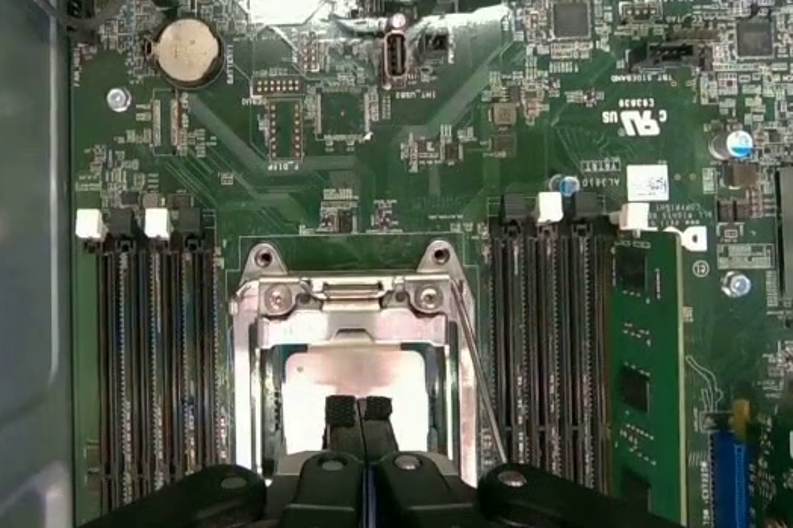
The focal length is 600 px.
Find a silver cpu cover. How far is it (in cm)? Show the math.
Pixel: (345, 300)
Edges: (235, 367), (472, 361)
Size in the image = √((472 − 235)² + (367 − 361)²) = 237 px
Real size ≈ 7.4 cm
Depth = focal length × real size / size in the image = 600 × 7.4 / 237 = 18.7 cm
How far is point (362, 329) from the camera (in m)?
0.18
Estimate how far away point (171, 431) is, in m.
0.19
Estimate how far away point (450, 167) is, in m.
0.19
